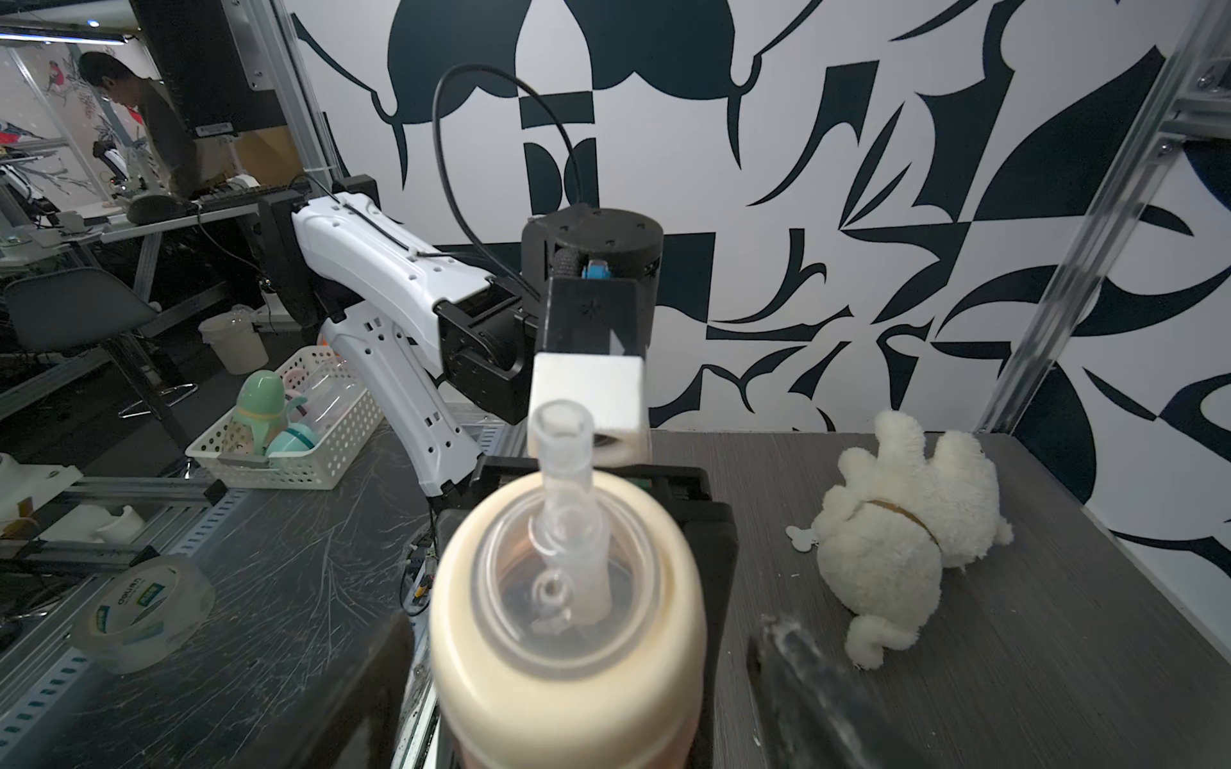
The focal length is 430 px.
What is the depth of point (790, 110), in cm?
52.8
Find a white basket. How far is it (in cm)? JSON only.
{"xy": [313, 468], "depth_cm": 64.3}
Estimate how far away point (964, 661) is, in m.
0.42
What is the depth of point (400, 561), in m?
0.56
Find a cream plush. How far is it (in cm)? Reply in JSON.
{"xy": [912, 519], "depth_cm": 45.2}
